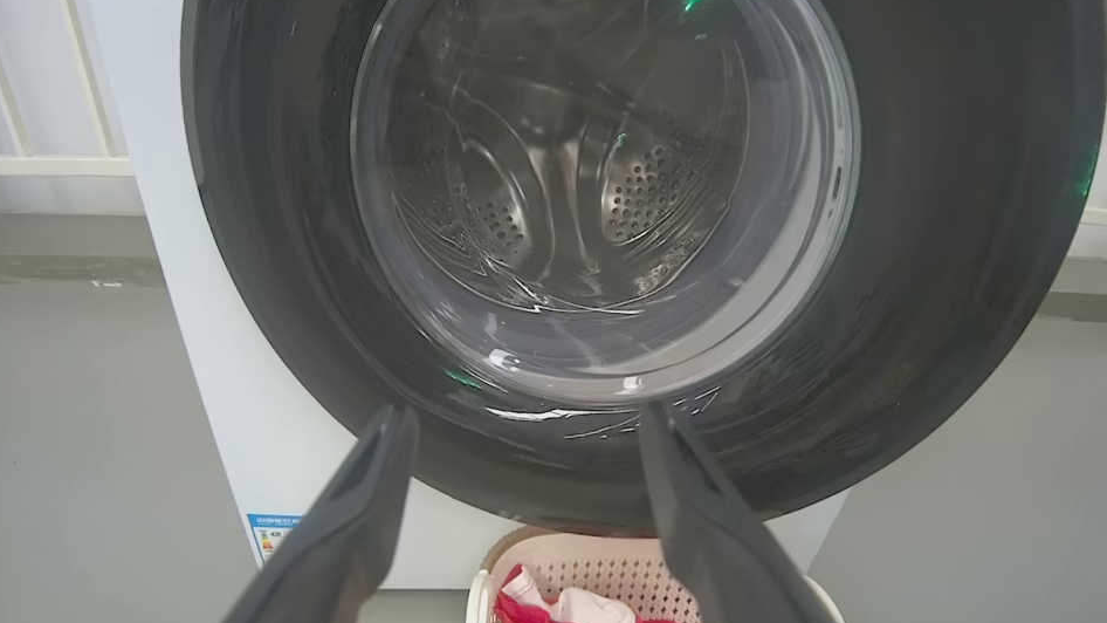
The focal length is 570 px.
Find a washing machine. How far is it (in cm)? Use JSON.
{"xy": [580, 168], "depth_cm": 43.8}
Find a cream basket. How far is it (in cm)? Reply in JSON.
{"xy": [612, 566], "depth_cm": 60.4}
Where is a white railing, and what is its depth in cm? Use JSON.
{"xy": [76, 165], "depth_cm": 126.5}
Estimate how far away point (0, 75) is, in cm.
113.9
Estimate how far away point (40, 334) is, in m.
1.138
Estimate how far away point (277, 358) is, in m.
0.479
